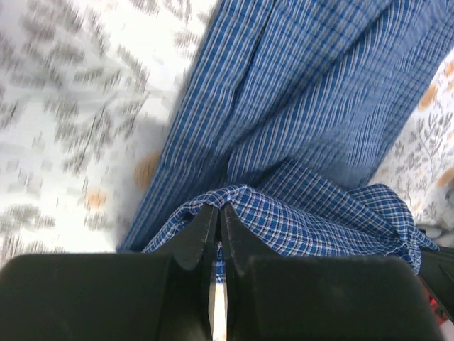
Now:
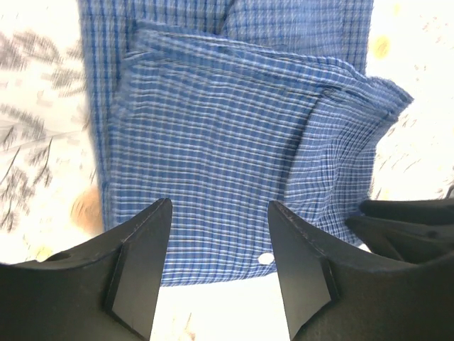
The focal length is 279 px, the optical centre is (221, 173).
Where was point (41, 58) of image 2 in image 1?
[174, 12]
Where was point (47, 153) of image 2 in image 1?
[140, 107]
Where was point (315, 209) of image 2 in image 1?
hidden
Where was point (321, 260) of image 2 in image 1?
on the gripper
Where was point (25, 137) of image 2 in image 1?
[127, 84]
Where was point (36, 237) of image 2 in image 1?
[96, 185]
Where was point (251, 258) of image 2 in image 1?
hidden
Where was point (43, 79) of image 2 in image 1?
[166, 33]
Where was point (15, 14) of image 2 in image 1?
out of view
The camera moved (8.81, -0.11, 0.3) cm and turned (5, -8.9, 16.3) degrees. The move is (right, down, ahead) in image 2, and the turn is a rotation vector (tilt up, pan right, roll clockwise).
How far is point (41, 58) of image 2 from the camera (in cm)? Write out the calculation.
Match in image 1: (174, 12)
Lens distortion: small
Corrected for the turn = (174, 12) rotated by (-5, 8.9, -16.3) degrees = (181, 58)
Shift in x = 181 − 41 = 140 px
Pixels from centre = 181 − 221 = -40 px
Depth = (focal length × move right − pixels from centre × move ahead) / shift = (279 × 8.81 − (-40) × 0.3) / 140 = (2457.99 − (-12)) / 140 = 2469.99 / 140 = 17.6 cm
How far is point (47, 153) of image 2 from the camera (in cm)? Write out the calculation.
Match in image 1: (140, 107)
Lens distortion: small
Corrected for the turn = (140, 107) rotated by (-5, 8.9, -16.3) degrees = (175, 152)
Shift in x = 175 − 47 = 128 px
Pixels from centre = 175 − 221 = -46 px
Depth = (focal length × move right − pixels from centre × move ahead) / shift = (279 × 8.81 − (-46) × 0.3) / 128 = (2457.99 − (-13.8)) / 128 = 2471.79 / 128 = 19.3 cm
